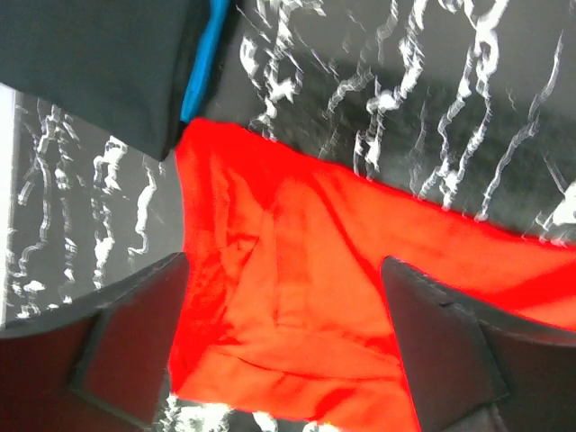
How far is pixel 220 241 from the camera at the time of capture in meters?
0.312

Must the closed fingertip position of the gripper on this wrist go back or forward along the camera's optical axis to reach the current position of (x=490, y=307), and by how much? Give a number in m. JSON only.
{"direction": "back", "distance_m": 0.056}

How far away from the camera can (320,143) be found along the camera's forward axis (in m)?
0.286

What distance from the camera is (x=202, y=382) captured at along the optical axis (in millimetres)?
331

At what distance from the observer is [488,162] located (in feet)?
0.871

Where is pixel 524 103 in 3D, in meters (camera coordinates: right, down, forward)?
(0.171, -0.084, 0.253)

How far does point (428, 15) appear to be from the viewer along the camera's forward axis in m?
0.252

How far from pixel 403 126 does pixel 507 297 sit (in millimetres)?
158

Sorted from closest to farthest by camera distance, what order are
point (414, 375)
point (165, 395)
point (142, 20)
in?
point (414, 375)
point (142, 20)
point (165, 395)

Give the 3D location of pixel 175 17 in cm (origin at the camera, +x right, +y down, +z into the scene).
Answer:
(-8.4, -14.8, 25.5)

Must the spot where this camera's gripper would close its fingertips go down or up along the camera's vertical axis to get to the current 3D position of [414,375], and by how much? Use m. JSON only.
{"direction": "down", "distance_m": 0.032}

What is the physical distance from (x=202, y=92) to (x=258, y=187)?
3.63 inches

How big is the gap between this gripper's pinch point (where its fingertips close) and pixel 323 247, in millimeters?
149

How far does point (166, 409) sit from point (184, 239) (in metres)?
0.198

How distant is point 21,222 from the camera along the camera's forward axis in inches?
14.21

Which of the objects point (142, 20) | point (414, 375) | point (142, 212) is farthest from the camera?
point (142, 212)

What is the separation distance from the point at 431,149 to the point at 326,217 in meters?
0.098

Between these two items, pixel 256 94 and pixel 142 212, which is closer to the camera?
pixel 256 94

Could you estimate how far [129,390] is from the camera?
96 mm

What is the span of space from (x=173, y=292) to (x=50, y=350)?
2.65 inches

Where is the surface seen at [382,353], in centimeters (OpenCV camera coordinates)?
(8.1, 11.6, 30.2)

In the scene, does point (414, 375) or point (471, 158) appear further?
point (471, 158)

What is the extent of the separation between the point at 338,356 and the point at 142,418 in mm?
229

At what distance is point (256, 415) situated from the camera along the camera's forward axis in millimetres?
357

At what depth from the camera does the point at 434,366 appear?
0.328ft

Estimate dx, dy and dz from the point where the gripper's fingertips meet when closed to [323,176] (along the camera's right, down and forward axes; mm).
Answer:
(30, -54, 137)

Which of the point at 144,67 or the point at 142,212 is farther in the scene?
the point at 142,212
